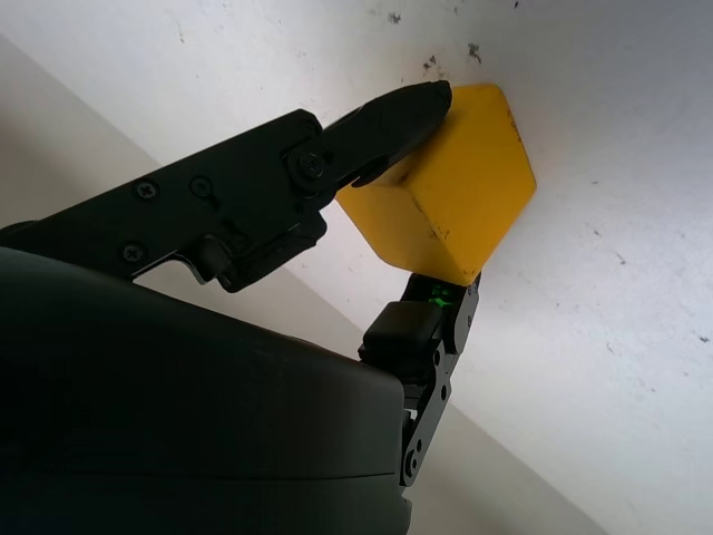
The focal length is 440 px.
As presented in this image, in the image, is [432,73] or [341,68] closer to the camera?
[432,73]

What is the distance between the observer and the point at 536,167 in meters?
0.158

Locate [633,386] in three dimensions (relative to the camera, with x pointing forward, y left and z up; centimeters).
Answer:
(24.3, -15.0, -6.6)

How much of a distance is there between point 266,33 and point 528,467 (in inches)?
26.55

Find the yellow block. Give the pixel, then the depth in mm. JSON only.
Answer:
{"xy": [446, 212], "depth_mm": 126}

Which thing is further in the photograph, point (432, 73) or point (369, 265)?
point (369, 265)

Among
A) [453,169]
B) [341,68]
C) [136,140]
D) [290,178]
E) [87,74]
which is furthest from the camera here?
[136,140]

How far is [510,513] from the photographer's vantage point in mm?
741

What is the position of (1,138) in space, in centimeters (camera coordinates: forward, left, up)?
(64.3, 53.9, 19.2)

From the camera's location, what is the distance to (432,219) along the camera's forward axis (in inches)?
4.88

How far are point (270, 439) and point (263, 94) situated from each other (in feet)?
0.754

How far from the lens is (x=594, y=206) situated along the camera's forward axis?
15.4 cm

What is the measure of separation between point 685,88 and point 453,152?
0.056m

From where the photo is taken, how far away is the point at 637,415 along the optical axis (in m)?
0.269

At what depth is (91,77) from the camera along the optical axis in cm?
49.4

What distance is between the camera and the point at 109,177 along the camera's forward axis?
65.2 cm

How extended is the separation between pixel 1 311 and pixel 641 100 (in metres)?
0.138

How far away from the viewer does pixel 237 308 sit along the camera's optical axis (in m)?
0.654
